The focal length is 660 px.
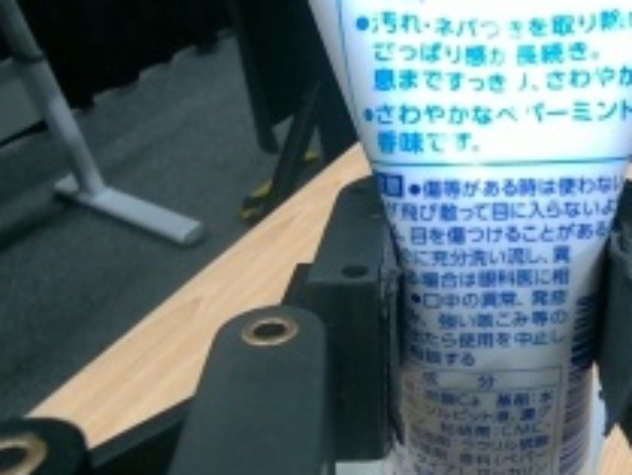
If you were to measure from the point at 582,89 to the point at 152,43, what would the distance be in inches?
89.12

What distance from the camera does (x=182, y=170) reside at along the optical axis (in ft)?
5.688

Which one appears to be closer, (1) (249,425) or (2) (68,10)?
(1) (249,425)

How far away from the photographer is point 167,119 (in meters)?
1.987

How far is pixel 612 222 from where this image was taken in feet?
0.281

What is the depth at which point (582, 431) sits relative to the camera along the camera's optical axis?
0.325 ft

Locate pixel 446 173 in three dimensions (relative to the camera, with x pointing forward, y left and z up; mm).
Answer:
(84, -17, 8)

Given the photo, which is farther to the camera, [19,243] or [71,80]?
[71,80]

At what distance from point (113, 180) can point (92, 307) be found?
1.507 feet

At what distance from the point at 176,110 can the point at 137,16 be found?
341mm

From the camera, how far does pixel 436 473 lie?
0.102 m

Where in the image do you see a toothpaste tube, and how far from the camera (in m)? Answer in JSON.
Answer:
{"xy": [491, 143], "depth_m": 0.081}

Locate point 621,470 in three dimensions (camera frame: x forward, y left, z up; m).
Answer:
(0.275, -0.137, -0.106)

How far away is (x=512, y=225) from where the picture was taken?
3.32 inches

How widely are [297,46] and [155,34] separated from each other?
95.5cm

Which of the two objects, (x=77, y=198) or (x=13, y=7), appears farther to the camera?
(x=77, y=198)

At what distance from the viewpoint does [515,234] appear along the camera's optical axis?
0.278 feet

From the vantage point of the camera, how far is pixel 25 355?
1321 millimetres
